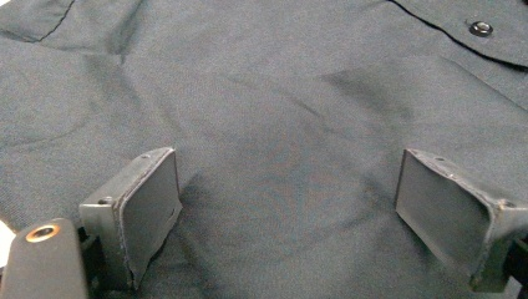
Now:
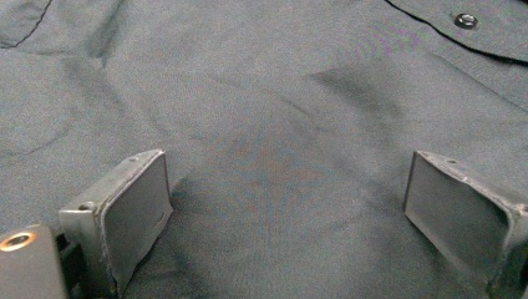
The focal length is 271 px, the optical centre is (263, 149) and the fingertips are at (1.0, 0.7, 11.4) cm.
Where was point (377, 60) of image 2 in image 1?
[390, 64]
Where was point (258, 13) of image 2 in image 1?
[273, 15]
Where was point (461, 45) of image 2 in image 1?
[475, 52]
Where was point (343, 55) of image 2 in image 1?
[356, 58]
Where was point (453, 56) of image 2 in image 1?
[468, 63]
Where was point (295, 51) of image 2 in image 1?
[309, 53]
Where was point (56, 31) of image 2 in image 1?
[79, 28]
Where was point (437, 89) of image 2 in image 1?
[450, 93]
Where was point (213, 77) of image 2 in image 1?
[227, 77]
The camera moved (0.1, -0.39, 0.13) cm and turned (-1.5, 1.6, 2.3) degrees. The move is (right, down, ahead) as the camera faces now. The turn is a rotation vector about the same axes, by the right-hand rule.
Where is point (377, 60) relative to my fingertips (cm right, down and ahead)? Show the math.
Same point in image 1: (390, 64)
Lens distortion: small
Corrected for the turn = (390, 64) rotated by (1.5, -1.6, -2.3) degrees = (378, 52)
Shift in y = 52 - 60 = -8 px, too small to triangulate
Estimated depth ~ 12.8 cm
Right of the camera = (x - centre x) * depth / focal length = (377 - 263) * 12.8 / 271 = 5.4 cm
Down from the camera = (y - centre y) * depth / focal length = (60 - 149) * 12.8 / 271 = -4.2 cm
Offset = (right, down, depth) - fingertips = (5.4, -4.2, 12.8) - (1.0, 0.7, 11.4) = (4.4, -4.9, 1.4) cm
Between the fingers? no
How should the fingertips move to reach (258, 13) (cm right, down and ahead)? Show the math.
Same point in image 1: (273, 15)
Lens distortion: small
Corrected for the turn = (273, 15) rotated by (1.5, -1.6, -2.3) degrees = (260, 6)
Shift in y = 6 - 13 = -7 px, too small to triangulate
Estimated depth ~ 14.8 cm
Right of the camera = (x - centre x) * depth / focal length = (258 - 263) * 14.8 / 271 = -0.3 cm
Down from the camera = (y - centre y) * depth / focal length = (13 - 149) * 14.8 / 271 = -7.4 cm
Offset = (right, down, depth) - fingertips = (-0.3, -7.4, 14.8) - (1.0, 0.7, 11.4) = (-1.3, -8.1, 3.4) cm
Between the fingers? no
